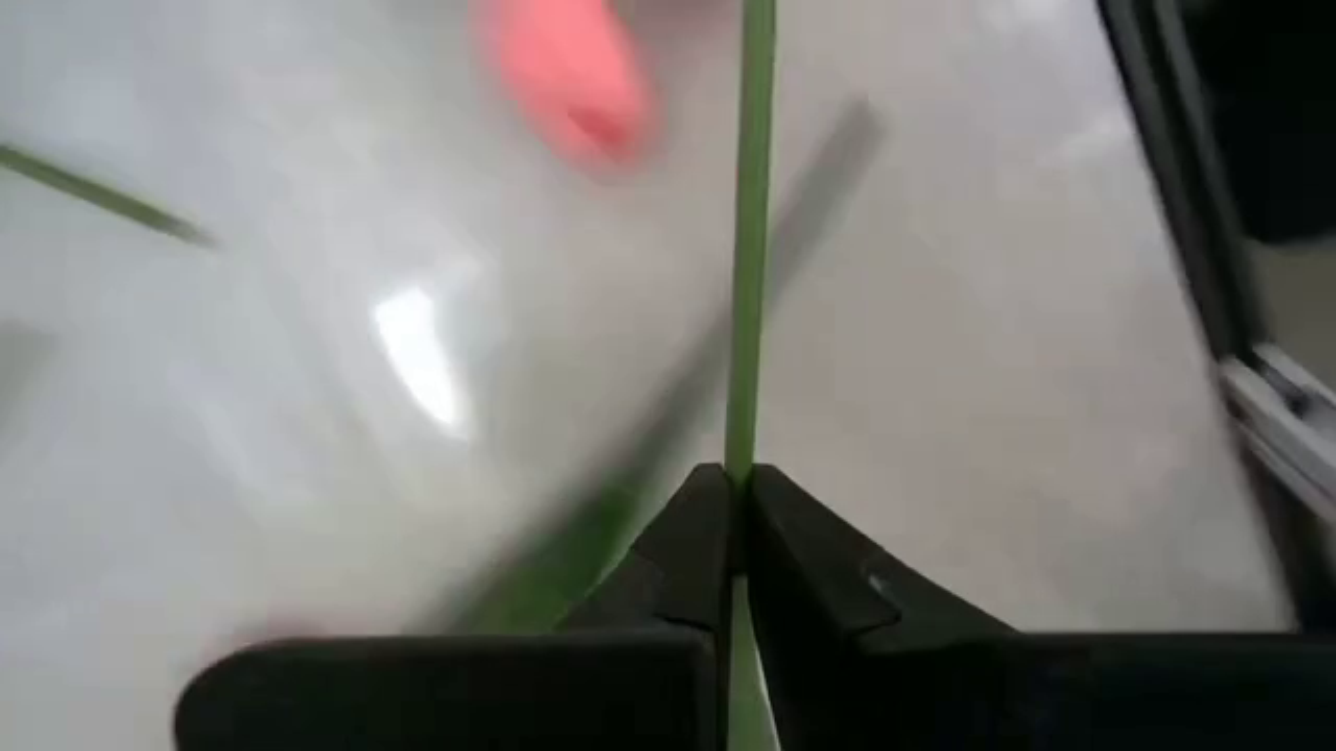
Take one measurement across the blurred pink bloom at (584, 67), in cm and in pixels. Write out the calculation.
Actual span ~ 3.1 cm
Endpoints: (517, 102), (632, 44)
Span in the image = sqrt((632 - 517)**2 + (102 - 44)**2) = 129 px
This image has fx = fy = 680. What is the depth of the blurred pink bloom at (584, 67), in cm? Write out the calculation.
Distance = focal length * actual span / span in the image = 680 * 3.1 / 129 = 16.3 cm
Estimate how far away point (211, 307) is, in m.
0.180
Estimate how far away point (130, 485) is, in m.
0.183
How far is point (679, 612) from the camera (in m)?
0.061
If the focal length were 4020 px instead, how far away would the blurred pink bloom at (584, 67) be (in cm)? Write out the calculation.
Distance = focal length * actual span / span in the image = 4020 * 3.1 / 129 = 96.6 cm
